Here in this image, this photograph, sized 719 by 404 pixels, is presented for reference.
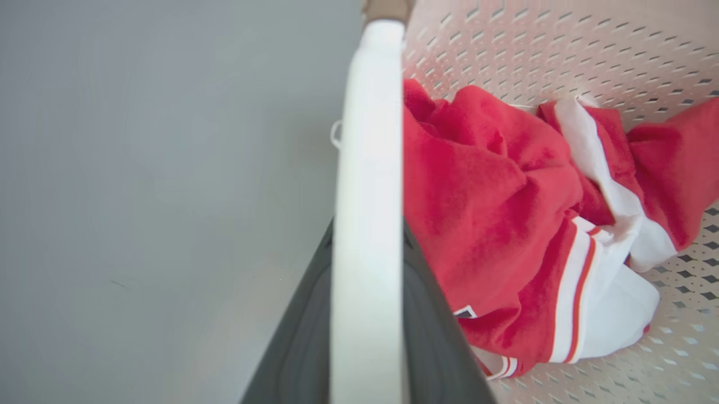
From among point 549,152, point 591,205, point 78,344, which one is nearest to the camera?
point 549,152

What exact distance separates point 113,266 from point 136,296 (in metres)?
0.036

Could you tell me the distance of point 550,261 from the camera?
13.7 cm

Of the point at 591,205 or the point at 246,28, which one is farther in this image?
the point at 246,28

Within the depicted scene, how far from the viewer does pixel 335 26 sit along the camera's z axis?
318 millimetres

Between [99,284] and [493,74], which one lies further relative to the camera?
[99,284]

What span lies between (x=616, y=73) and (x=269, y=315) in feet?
1.101

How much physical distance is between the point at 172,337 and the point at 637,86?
420 mm

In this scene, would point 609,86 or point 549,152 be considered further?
point 609,86

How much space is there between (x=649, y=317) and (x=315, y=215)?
0.278m

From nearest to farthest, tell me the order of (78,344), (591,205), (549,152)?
(549,152) < (591,205) < (78,344)

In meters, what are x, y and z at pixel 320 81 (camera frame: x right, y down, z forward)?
(-0.043, -0.127, 0.309)

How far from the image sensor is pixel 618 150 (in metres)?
0.169

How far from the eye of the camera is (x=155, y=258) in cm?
26.1

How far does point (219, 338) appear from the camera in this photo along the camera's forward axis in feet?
0.864

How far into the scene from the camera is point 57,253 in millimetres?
246

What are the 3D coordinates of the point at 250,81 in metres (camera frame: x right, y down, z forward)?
(-0.117, -0.121, 0.295)

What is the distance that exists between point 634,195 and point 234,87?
347mm

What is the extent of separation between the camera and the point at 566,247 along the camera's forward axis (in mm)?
135

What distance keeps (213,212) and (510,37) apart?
28.2 centimetres

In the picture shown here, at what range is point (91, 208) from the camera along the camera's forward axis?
256mm

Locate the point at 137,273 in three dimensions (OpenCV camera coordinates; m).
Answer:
(-0.212, 0.077, 0.257)

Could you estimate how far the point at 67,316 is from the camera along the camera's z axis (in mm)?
241
